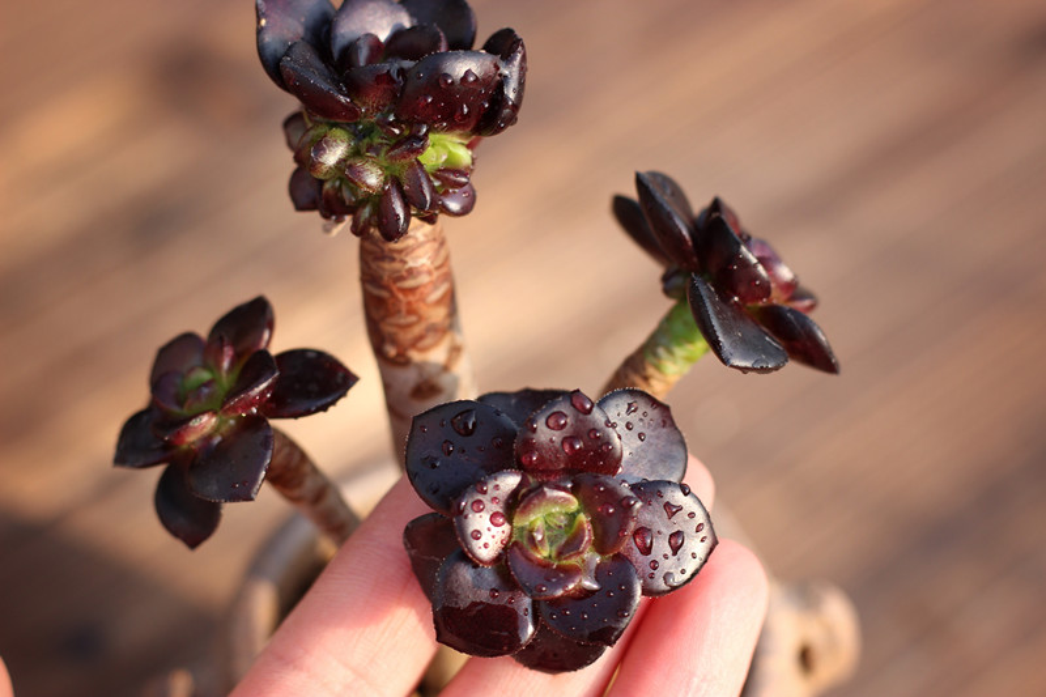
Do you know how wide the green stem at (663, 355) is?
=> 0.3 inches
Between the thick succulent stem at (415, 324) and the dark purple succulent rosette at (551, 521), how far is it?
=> 1.5 inches
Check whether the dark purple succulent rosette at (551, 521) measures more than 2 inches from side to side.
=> no
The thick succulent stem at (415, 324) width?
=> 0.5 inches
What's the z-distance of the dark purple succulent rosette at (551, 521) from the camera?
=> 8.2 inches
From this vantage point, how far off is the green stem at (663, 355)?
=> 9.2 inches
